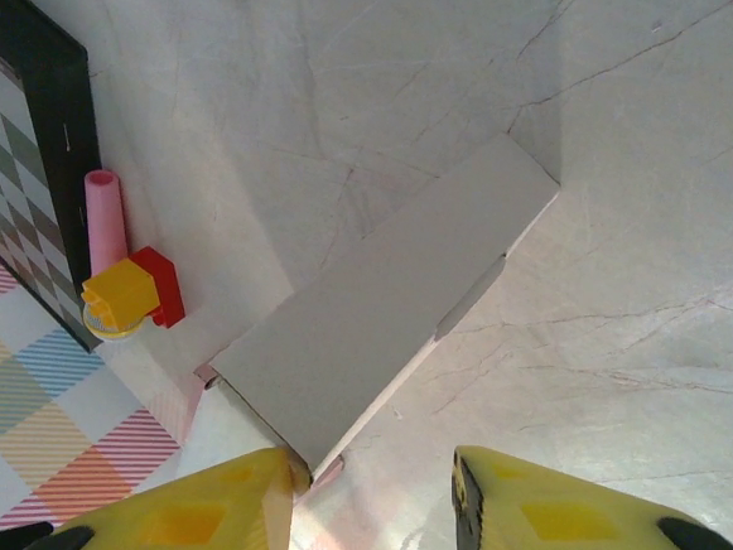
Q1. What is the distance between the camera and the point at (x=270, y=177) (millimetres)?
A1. 258 millimetres

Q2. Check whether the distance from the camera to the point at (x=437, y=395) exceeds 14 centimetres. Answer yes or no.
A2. Yes

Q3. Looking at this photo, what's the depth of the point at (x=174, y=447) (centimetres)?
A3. 73.4 centimetres

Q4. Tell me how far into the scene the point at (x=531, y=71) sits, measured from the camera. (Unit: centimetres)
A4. 15.4 centimetres

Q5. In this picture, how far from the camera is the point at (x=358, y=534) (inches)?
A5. 18.2 inches

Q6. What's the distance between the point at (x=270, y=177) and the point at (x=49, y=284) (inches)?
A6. 14.1 inches

